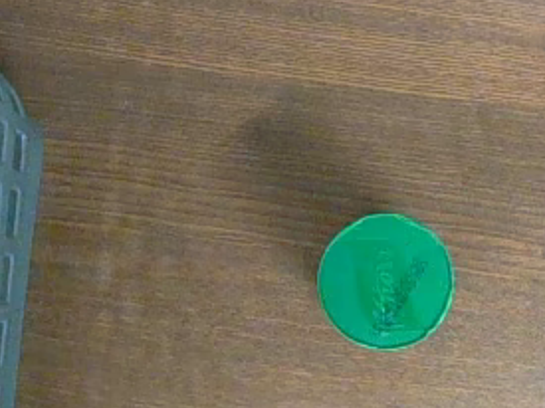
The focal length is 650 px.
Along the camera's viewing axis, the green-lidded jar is 12 in out.
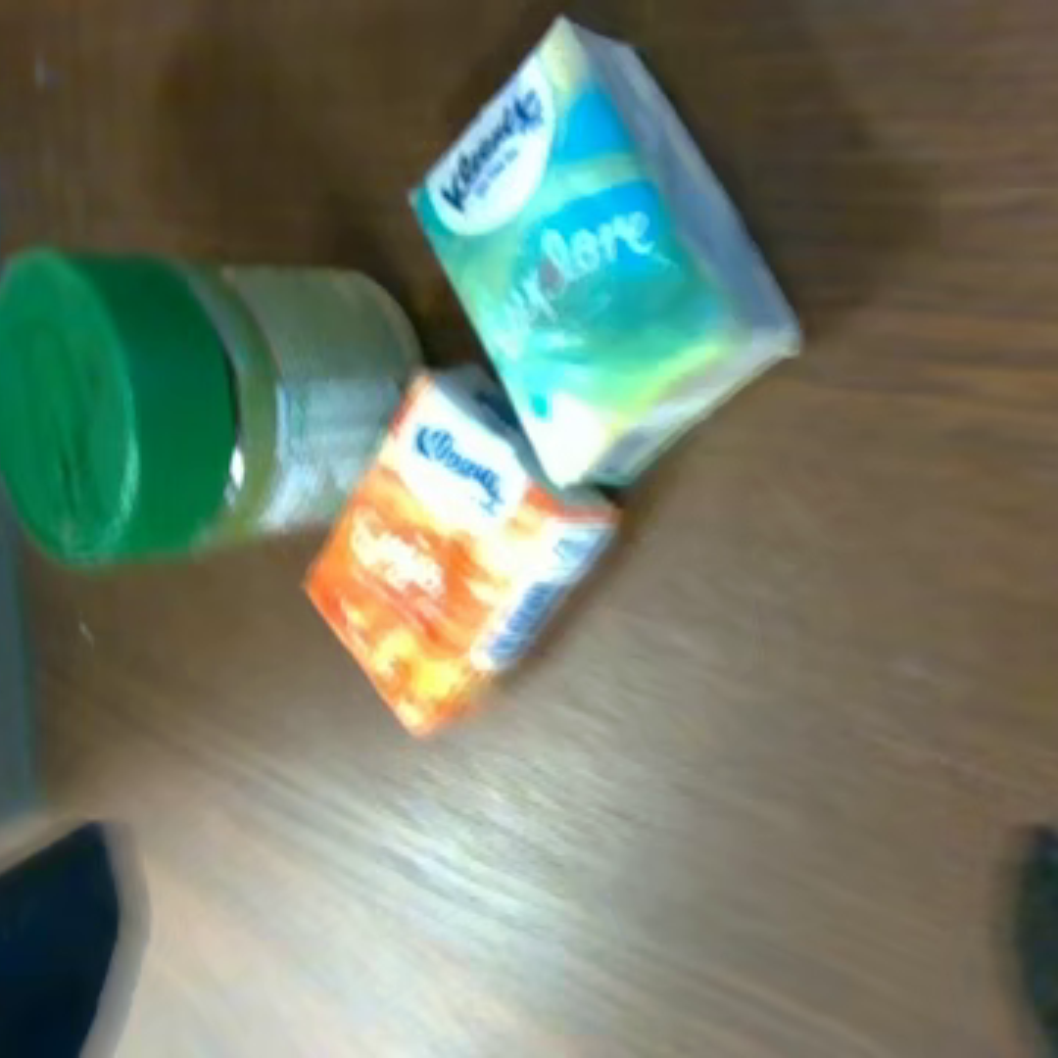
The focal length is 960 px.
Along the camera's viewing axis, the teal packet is 7 in out.
